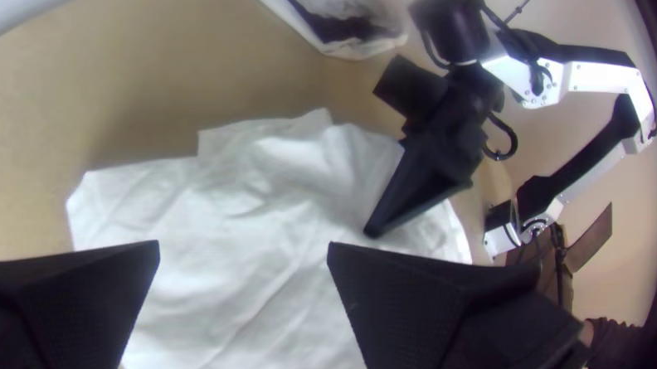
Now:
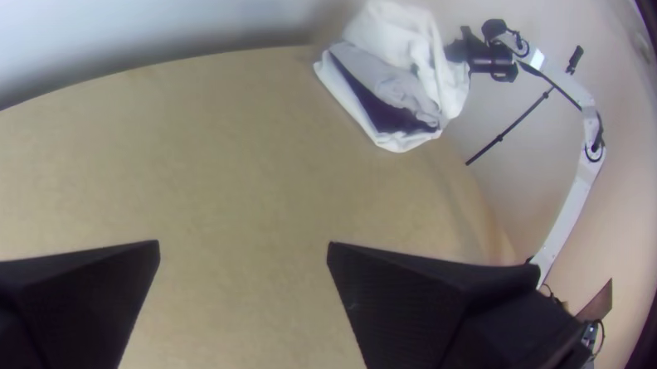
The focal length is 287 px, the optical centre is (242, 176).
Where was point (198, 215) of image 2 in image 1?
[97, 157]
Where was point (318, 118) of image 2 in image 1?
[249, 30]
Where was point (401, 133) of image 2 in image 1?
[354, 40]
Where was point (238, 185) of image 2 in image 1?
[145, 114]
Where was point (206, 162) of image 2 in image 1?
[106, 94]
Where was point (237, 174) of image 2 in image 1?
[144, 102]
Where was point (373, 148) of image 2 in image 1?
[322, 58]
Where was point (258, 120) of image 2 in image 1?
[172, 40]
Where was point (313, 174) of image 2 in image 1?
[244, 90]
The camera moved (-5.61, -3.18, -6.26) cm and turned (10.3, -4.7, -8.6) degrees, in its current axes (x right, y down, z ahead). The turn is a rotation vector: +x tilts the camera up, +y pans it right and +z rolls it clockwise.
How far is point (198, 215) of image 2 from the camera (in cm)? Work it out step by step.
In image 1: (97, 157)
Lens distortion: too large to triangulate
Depth ≈ 28.6 cm
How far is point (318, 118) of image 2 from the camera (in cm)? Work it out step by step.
In image 1: (249, 30)
Lens distortion: too large to triangulate
Depth ≈ 42.7 cm
